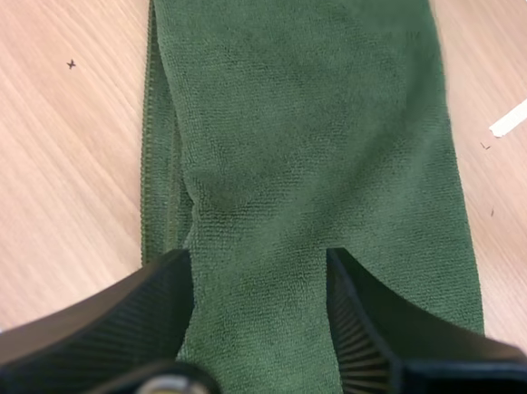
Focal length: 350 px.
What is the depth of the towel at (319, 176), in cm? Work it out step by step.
Real size ≈ 19.7 cm
Edges: (142, 176), (457, 176)
Apparent size = 457 - 142 = 315 px
Distance = focal length · real size / apparent size = 350 · 19.7 / 315 = 21.9 cm
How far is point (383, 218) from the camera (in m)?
0.217
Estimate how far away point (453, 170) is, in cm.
23.4
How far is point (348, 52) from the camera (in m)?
0.231
